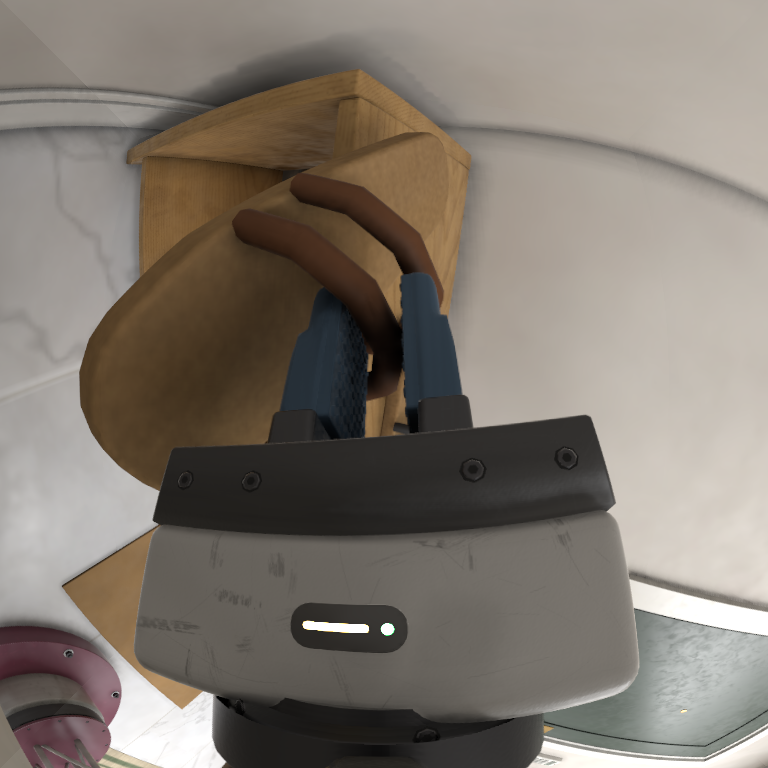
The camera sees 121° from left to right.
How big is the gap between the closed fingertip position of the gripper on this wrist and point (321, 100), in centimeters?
23.5

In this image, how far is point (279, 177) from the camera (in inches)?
23.78

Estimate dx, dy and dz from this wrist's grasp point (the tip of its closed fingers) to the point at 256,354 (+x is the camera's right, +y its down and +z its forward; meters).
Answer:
(-0.048, 0.012, 0.003)

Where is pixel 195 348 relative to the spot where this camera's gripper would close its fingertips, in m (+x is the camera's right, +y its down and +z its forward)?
(-0.061, 0.012, -0.022)

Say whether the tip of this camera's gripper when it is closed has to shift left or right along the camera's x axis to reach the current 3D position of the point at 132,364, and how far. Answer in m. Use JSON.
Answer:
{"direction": "left", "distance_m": 0.073}

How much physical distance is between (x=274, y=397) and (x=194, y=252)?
0.234 feet

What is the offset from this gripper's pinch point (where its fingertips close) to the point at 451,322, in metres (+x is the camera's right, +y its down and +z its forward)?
(0.109, -0.076, 0.443)

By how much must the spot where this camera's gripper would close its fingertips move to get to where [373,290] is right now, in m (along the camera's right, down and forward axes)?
(-0.003, -0.004, -0.027)

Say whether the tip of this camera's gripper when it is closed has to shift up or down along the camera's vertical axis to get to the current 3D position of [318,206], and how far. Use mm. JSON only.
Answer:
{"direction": "up", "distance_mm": 42}

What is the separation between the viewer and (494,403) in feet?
1.897

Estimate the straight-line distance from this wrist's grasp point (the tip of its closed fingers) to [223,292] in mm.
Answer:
57

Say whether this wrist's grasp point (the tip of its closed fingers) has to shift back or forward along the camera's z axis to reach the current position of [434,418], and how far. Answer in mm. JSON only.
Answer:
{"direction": "back", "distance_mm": 53}

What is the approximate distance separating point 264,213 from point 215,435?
3.20 inches

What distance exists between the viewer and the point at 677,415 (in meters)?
0.425

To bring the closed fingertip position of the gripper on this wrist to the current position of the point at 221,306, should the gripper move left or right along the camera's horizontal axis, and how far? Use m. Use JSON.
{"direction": "left", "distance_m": 0.054}

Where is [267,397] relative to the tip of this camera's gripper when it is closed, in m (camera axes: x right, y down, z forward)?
(-0.048, 0.029, 0.016)

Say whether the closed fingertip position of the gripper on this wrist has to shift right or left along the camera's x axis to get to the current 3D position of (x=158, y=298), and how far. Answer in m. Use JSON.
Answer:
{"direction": "left", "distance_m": 0.065}

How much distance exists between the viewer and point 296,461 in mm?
69

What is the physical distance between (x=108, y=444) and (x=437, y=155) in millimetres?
232

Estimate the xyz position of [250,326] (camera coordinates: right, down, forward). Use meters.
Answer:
(-0.049, -0.021, 0.125)
